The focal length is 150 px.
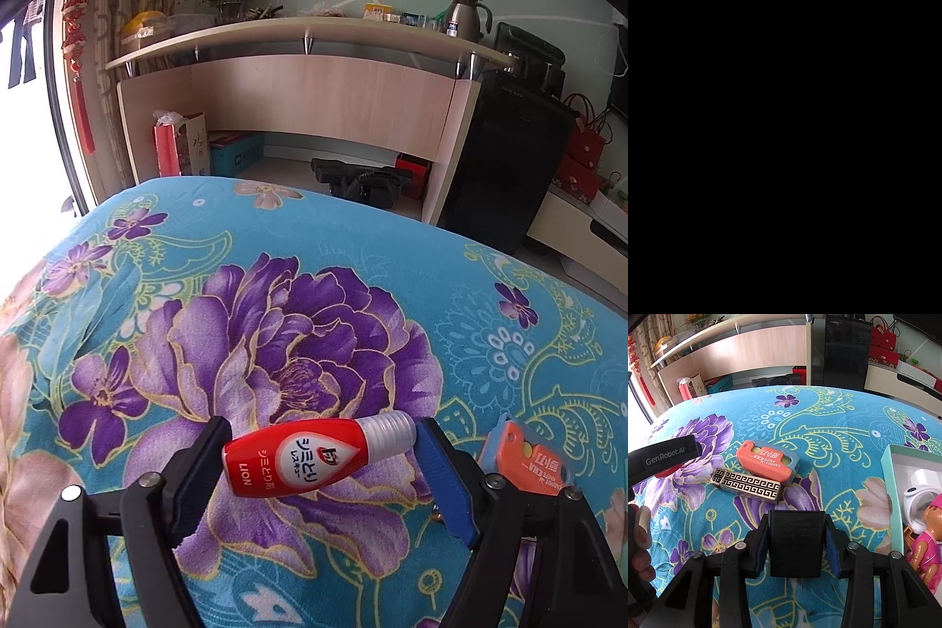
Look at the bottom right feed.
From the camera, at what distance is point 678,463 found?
3.52 inches

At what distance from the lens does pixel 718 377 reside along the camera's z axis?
1.232 m

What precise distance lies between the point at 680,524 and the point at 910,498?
0.790 feet

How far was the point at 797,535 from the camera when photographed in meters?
0.098

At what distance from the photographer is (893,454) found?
0.144 meters

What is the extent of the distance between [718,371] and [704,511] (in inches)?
61.86

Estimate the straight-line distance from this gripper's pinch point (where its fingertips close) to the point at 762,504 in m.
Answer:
0.039

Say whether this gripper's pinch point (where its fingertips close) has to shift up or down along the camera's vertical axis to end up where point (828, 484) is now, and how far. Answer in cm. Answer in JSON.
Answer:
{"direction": "up", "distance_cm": 3.1}

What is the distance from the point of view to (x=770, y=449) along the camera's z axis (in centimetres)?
16.0

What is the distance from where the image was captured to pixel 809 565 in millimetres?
91

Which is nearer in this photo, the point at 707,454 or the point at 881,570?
the point at 881,570

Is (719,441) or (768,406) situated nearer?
(719,441)

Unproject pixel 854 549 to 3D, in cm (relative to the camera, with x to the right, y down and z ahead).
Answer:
(3.8, 4.4, 6.8)

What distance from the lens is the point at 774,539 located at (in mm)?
99

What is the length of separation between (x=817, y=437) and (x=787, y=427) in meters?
0.045

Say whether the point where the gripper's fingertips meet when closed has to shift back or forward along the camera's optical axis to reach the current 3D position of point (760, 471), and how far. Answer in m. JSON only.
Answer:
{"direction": "forward", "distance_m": 0.026}

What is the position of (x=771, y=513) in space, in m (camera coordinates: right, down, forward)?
(-0.010, 0.031, 0.105)

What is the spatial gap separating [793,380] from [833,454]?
1.132 meters

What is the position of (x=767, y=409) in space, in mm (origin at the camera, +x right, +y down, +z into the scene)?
(-30, -102, 232)

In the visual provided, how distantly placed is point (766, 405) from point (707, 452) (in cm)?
12.7

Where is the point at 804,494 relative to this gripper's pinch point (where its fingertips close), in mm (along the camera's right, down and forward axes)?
(10, -20, 21)

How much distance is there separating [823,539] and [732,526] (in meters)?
0.088

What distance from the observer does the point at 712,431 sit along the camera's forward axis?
226mm

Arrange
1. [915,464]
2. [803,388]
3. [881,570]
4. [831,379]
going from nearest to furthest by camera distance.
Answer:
1. [881,570]
2. [915,464]
3. [803,388]
4. [831,379]

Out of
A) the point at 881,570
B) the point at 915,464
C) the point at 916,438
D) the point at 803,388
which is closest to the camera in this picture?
the point at 881,570

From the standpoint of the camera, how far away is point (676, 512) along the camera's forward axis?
0.145 meters
